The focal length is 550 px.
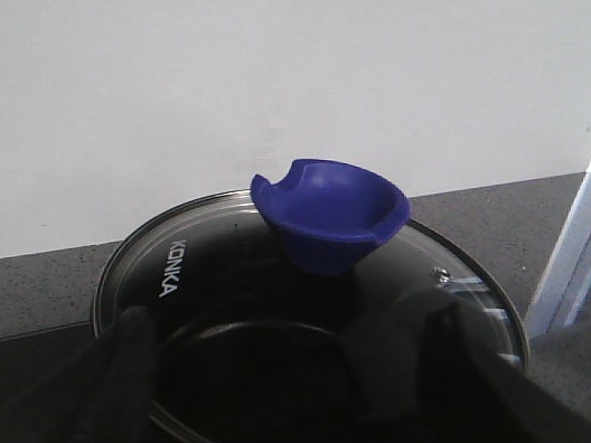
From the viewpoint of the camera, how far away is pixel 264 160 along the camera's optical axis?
511mm

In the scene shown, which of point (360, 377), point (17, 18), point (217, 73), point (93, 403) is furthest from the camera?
point (217, 73)

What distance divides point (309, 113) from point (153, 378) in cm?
42.1

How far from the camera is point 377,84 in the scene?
1.721ft

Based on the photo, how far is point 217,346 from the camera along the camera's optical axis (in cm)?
19.1

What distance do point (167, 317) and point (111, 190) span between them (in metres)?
0.285

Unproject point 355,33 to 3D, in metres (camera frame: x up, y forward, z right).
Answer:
(0.168, 0.486, 0.053)

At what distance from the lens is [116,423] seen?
0.089 metres

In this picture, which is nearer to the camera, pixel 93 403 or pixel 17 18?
pixel 93 403

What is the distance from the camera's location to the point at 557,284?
20.11 inches

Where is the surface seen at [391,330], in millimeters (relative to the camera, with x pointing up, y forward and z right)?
(-40, 208, 35)

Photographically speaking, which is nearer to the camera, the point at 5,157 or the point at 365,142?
the point at 5,157

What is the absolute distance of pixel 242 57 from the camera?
448 millimetres

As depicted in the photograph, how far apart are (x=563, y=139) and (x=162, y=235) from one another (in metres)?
0.612

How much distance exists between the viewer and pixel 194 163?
0.480 metres

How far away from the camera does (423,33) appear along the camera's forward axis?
519 millimetres

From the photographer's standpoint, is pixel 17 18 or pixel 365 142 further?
pixel 365 142

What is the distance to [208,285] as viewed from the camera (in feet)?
0.710

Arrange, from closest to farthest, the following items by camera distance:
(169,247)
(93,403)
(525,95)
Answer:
(93,403)
(169,247)
(525,95)

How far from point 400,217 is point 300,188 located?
4.2 cm

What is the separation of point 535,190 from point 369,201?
50.5 cm

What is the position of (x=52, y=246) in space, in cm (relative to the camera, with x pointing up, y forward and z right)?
(-2.1, 46.0, -20.1)

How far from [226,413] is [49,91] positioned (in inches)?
12.29
